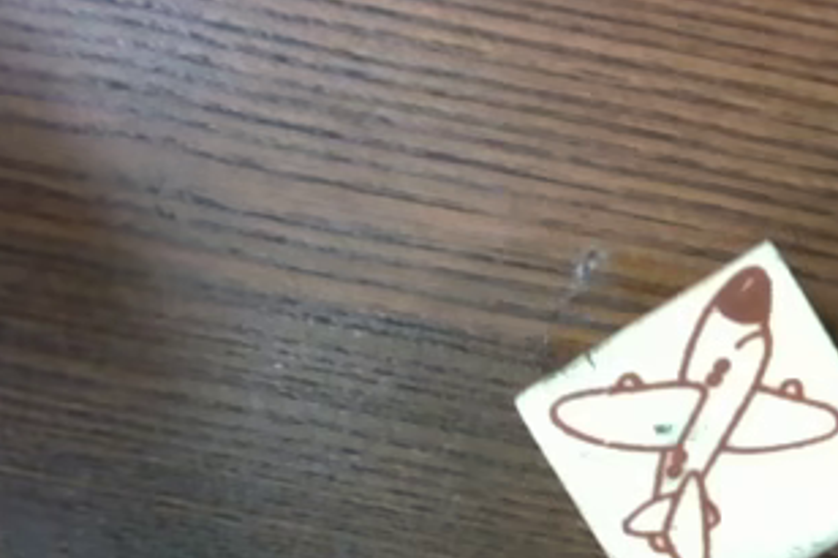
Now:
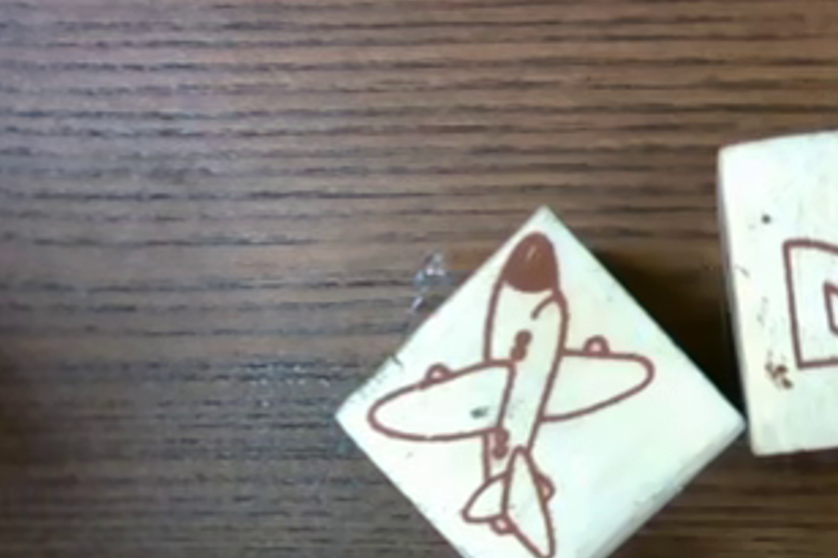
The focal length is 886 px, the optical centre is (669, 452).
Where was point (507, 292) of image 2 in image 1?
[715, 317]
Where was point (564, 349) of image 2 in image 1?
[760, 385]
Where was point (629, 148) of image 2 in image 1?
[812, 189]
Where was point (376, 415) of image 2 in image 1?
[559, 410]
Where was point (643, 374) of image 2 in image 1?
[831, 425]
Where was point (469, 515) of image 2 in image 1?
[629, 527]
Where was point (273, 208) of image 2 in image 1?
[446, 171]
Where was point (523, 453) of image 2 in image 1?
[697, 477]
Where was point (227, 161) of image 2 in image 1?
[409, 115]
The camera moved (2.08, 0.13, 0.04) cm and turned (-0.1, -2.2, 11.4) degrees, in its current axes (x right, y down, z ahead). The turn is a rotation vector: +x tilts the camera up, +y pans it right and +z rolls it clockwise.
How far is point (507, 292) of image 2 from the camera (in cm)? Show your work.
Same point in image 1: (715, 317)
Lens distortion: small
Without the rotation = (715, 317) rotated by (0.1, 2.2, -11.4) degrees = (721, 305)
Shift in x = 721 - 507 = 214 px
Pixels from centre = 721 - 669 = 52 px
Depth = (focal length · move right - pixels from centre · move ahead) / shift = (886 · 2.08 - 52 · 0.04) / 214 = (1842.88 - 2.08) / 214 = 1840.8 / 214 = 8.6 cm
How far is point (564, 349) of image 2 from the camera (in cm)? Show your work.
Same point in image 1: (760, 385)
Lens distortion: small
Without the rotation = (760, 385) rotated by (0.1, 2.2, -11.4) degrees = (779, 363)
Shift in x = 779 - 564 = 215 px
Pixels from centre = 779 - 669 = 110 px
Depth = (focal length · move right - pixels from centre · move ahead) / shift = (886 · 2.08 - 110 · 0.04) / 215 = (1842.88 - 4.4) / 215 = 1838.48 / 215 = 8.6 cm
